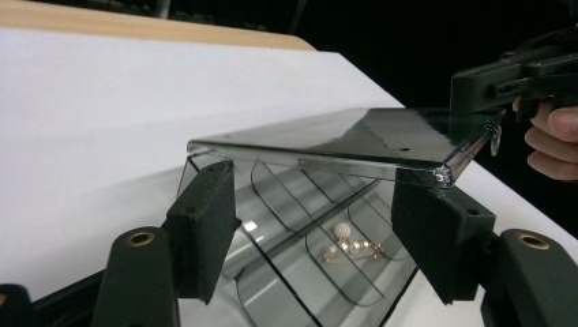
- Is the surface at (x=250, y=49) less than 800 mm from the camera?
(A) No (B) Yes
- (B) Yes
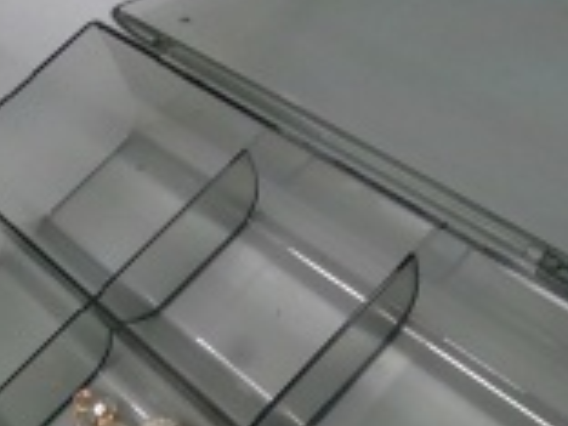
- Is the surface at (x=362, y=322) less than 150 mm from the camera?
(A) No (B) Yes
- (A) No
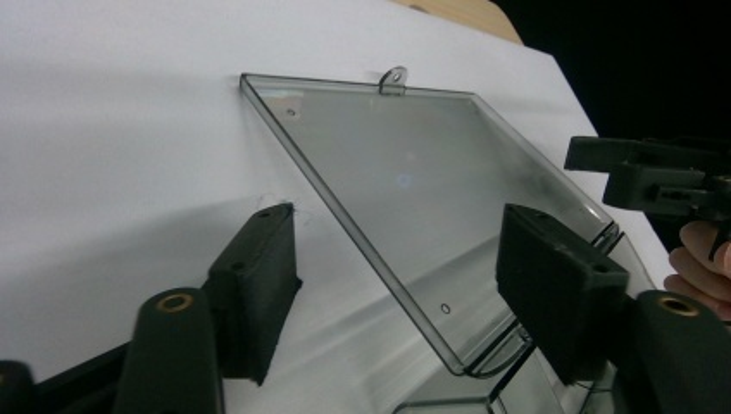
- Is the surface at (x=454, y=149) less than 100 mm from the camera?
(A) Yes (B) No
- (B) No
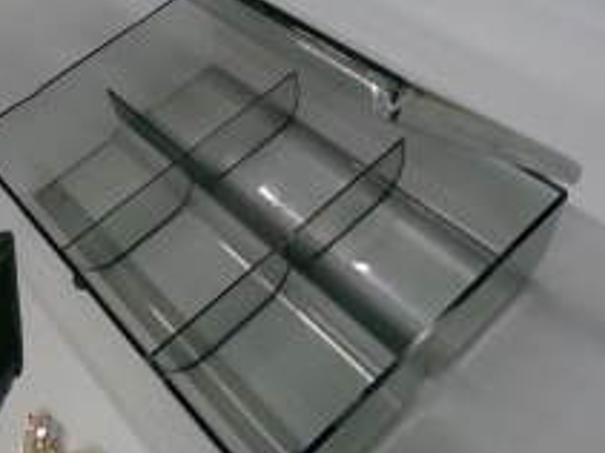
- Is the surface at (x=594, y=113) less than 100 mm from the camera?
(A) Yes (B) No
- (B) No
